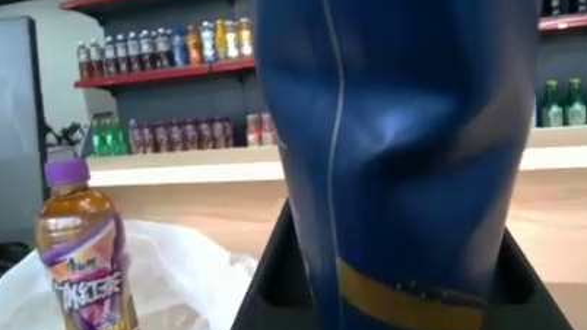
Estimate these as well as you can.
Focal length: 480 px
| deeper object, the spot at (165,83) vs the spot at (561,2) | the spot at (165,83) |
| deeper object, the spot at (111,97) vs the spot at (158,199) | the spot at (111,97) |
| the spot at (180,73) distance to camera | 1.97m |
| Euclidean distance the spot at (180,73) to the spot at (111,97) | 0.47m |
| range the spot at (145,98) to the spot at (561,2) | 1.71m |
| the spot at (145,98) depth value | 2.19m |
